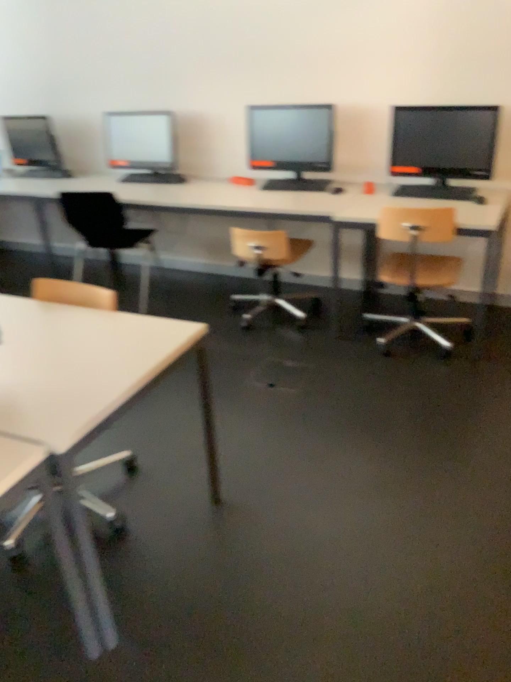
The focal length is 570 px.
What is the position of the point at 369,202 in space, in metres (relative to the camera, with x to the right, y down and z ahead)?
(0.62, -0.71, 3.10)

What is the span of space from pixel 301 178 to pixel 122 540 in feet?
8.49

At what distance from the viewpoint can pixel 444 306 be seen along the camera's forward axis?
368 centimetres

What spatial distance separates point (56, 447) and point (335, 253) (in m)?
2.94

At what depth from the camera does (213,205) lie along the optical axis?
11.3ft

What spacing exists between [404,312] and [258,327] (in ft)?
3.09

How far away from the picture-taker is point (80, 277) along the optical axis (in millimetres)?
4641

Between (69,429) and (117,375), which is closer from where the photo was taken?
(69,429)

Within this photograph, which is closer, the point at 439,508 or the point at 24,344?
the point at 24,344

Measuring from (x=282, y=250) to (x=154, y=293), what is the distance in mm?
1166

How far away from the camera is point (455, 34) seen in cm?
318

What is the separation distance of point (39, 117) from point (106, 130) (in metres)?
0.67

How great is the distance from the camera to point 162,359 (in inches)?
68.1

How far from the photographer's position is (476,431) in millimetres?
2486

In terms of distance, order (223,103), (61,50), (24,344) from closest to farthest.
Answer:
(24,344) → (223,103) → (61,50)

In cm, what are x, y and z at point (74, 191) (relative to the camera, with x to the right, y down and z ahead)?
(-113, -89, 360)

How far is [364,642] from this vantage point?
5.37ft

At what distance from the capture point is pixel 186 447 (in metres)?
2.50

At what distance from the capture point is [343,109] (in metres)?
3.62

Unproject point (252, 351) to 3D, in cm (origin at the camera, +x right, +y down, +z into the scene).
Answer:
(-1, 10, 331)

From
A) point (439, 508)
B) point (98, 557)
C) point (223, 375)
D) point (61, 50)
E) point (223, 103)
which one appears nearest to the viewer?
point (98, 557)

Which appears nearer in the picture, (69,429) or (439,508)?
(69,429)

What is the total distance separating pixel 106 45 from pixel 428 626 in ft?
13.4
